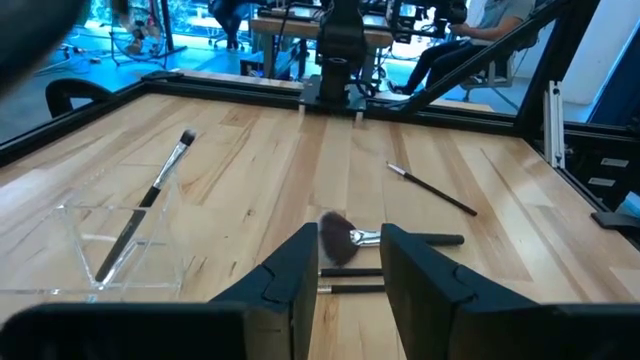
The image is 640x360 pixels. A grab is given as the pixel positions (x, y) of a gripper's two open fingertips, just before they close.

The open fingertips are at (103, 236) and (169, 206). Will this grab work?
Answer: No

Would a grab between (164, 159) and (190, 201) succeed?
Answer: Yes

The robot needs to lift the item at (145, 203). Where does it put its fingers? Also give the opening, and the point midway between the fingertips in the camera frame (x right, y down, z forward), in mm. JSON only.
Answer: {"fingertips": [[117, 200], [189, 214]], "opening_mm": 56, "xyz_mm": [-118, 17, 225]}

